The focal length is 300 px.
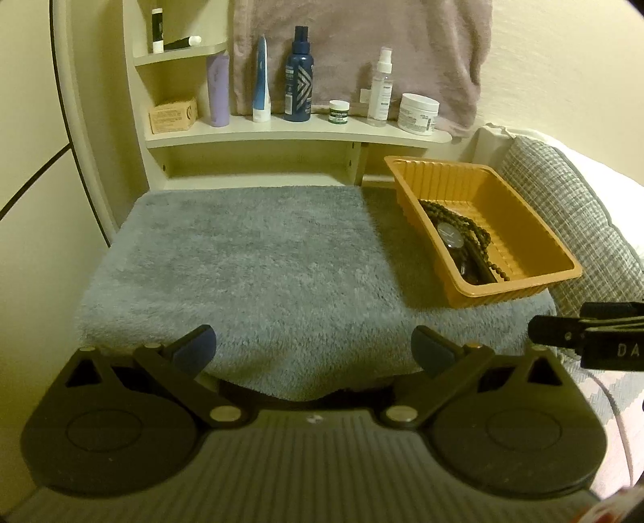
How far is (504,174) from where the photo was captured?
433 millimetres

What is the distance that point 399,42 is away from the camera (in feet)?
1.203

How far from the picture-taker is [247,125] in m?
0.401

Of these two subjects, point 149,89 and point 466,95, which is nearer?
point 149,89

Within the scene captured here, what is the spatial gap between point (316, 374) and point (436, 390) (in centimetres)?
19.4

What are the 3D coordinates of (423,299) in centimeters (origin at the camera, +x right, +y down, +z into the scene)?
(11.6, 4.7, 30.4)

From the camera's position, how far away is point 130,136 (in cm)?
43.9

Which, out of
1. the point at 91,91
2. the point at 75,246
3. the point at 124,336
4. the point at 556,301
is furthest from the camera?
the point at 75,246

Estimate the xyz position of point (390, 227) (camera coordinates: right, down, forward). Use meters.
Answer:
(0.101, -0.038, 0.393)

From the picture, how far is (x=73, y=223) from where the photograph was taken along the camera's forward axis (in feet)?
1.335

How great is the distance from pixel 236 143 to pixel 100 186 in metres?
0.286

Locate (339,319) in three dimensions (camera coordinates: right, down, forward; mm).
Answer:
(24, 61, 283)

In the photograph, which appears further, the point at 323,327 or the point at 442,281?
the point at 442,281

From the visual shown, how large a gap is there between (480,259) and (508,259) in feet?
0.304

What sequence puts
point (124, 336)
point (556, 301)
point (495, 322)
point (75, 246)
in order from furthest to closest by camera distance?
point (75, 246) → point (556, 301) → point (495, 322) → point (124, 336)

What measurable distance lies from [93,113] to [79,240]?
23.4 centimetres

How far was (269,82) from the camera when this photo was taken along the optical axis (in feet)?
1.299

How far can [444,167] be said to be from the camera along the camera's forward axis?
1.405 ft

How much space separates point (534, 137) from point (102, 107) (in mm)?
797

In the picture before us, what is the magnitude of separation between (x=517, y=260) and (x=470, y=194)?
0.149 meters

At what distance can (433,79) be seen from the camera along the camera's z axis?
0.411 metres

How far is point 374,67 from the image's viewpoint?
1.304ft

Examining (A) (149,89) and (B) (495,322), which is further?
(A) (149,89)
